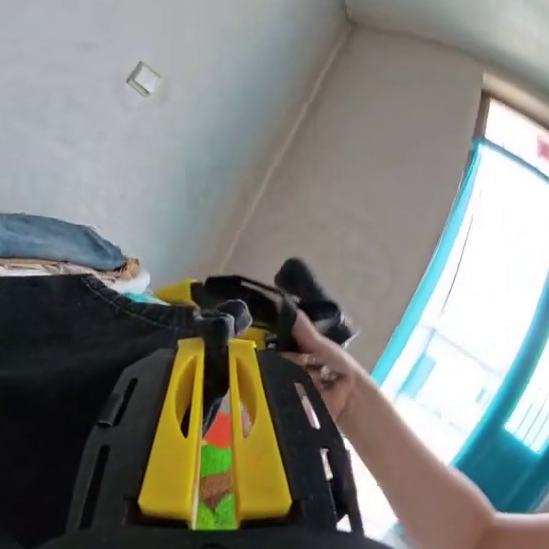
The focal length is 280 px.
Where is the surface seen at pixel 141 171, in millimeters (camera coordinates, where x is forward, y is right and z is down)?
(1036, -514, -440)

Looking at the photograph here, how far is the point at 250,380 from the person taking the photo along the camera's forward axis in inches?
3.64

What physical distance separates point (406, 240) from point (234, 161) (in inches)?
40.55

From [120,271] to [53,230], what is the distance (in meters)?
0.234

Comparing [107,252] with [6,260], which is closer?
[6,260]

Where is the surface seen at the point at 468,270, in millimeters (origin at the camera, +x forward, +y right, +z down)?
(1629, 1252, -83)

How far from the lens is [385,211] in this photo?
1.588m

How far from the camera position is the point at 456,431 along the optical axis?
1495 millimetres

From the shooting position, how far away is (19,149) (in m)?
0.591

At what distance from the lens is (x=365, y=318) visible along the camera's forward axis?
154.8cm

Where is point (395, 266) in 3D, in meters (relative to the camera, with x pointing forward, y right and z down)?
(1.534, 0.676, -0.064)

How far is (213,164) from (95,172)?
63.7cm

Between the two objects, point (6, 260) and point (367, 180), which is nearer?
point (6, 260)

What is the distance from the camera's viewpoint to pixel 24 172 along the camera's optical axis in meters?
0.631

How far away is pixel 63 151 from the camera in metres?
0.724

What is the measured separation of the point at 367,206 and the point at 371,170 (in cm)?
23.3

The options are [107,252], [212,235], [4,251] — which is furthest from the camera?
[212,235]

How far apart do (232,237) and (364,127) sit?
3.652 ft

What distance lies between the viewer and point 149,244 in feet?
4.020

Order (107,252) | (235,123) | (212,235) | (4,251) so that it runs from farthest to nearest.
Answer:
(212,235) → (235,123) → (107,252) → (4,251)

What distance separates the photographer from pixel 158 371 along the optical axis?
0.088m

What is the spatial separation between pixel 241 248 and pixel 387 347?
107.9 cm
